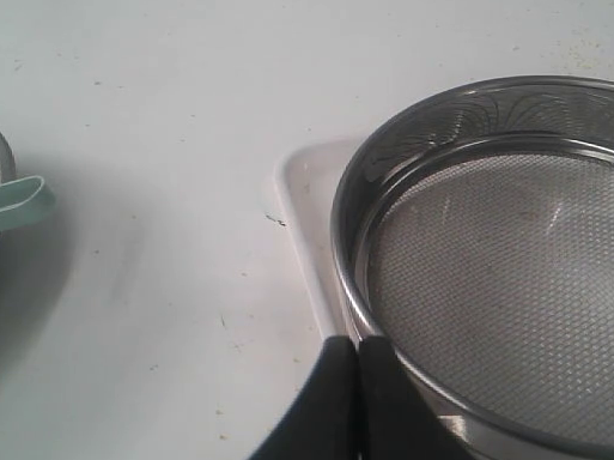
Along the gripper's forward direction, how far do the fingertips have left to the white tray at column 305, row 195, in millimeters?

In the gripper's forward direction, the gap from the tips to the white tray at column 305, row 195 measures 220 mm.

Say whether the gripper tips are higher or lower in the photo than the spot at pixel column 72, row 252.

In the photo, the gripper tips appear lower than the spot at pixel column 72, row 252.

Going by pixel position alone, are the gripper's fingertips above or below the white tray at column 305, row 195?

The gripper's fingertips appear below the white tray at column 305, row 195 in the camera image.

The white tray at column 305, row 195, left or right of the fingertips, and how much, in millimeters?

The side-to-side move that centers the gripper on the white tray at column 305, row 195 is 26 mm to the left.

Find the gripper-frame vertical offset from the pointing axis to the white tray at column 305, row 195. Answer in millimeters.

In the end effector's frame, the vertical correction needed to align with the white tray at column 305, row 195 is 32 mm down.

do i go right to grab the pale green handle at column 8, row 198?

no

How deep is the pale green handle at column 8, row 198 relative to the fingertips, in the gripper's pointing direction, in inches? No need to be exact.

The forward offset of the pale green handle at column 8, row 198 from the gripper's fingertips along the tool axis is 6 in.

